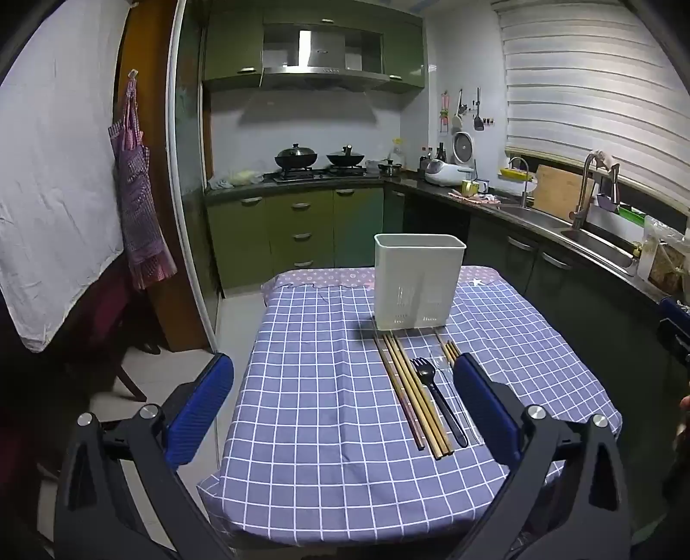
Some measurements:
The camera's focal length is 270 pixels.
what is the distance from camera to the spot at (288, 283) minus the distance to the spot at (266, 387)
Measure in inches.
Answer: 10.9 inches.
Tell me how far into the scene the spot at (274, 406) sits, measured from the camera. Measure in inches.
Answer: 12.6 inches.
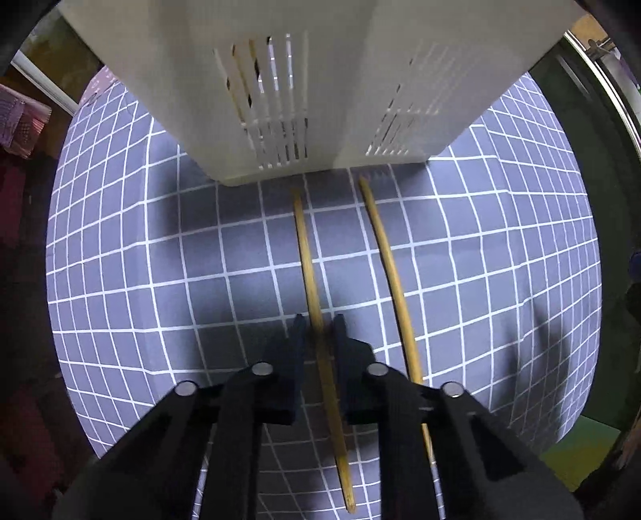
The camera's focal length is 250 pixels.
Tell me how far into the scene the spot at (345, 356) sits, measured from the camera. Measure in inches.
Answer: 3.5 inches.
